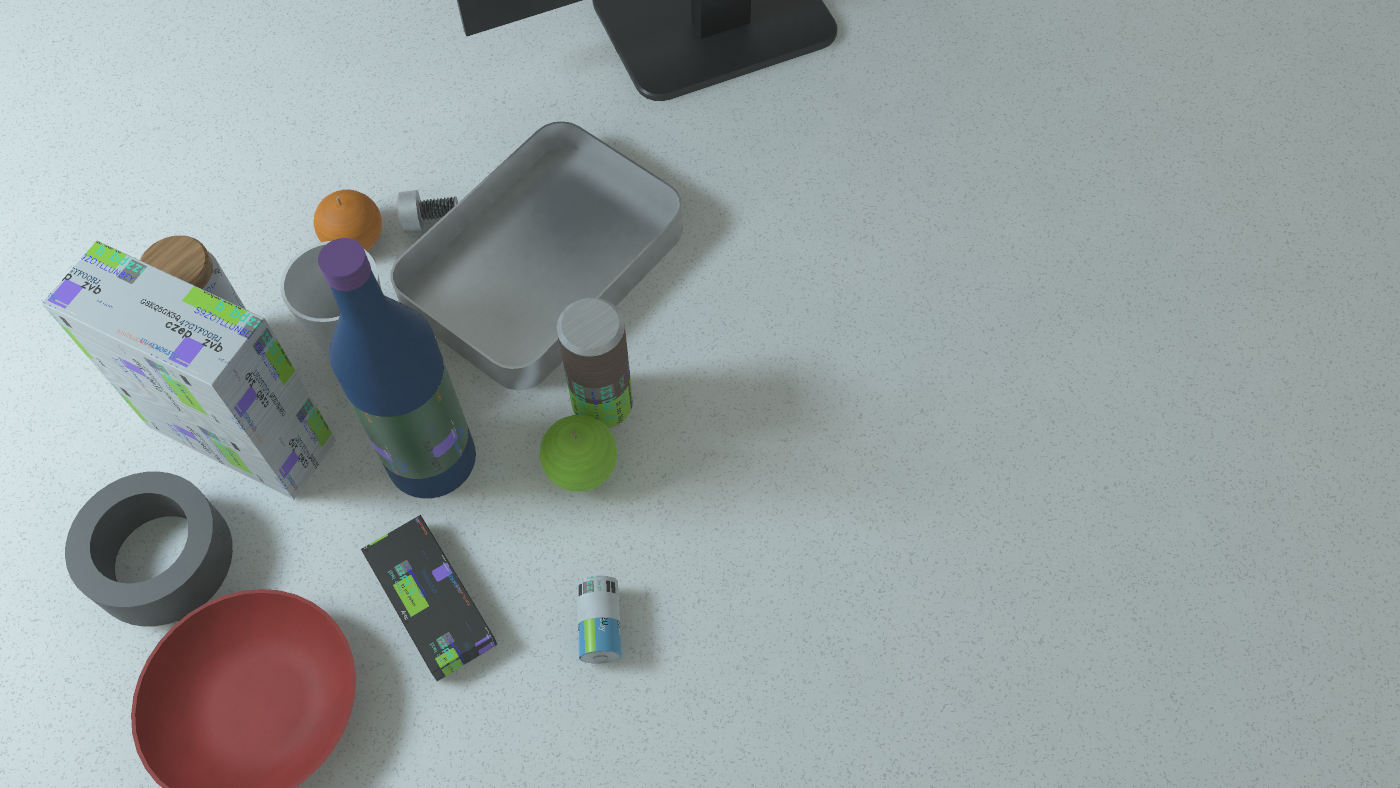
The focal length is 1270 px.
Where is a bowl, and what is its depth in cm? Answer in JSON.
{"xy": [244, 694], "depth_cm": 98.2}
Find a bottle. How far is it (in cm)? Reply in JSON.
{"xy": [395, 379], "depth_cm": 89.6}
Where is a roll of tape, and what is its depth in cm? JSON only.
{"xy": [125, 516], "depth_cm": 103.1}
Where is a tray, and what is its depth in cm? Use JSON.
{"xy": [537, 250], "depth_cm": 117.8}
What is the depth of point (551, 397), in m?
1.108
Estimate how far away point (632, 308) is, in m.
1.151
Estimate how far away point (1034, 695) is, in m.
0.983
